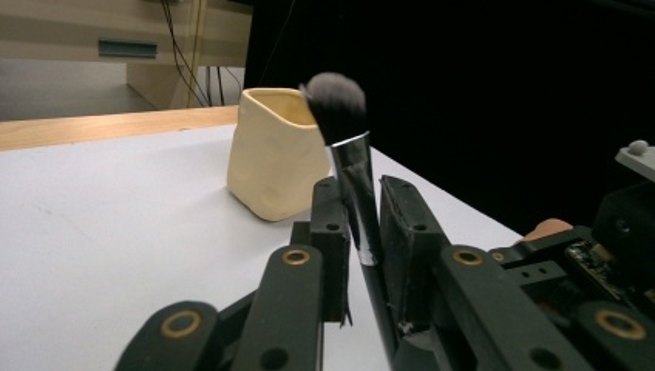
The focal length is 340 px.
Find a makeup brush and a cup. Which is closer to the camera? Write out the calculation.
Makeup brush: at (332, 93), depth ≈ 8.7 cm
Cup: at (278, 166), depth ≈ 29.5 cm
Depths: 8.7 < 29.5
Answer: makeup brush
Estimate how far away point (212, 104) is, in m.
1.783
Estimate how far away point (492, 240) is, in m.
0.441
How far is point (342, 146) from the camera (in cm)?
8.9
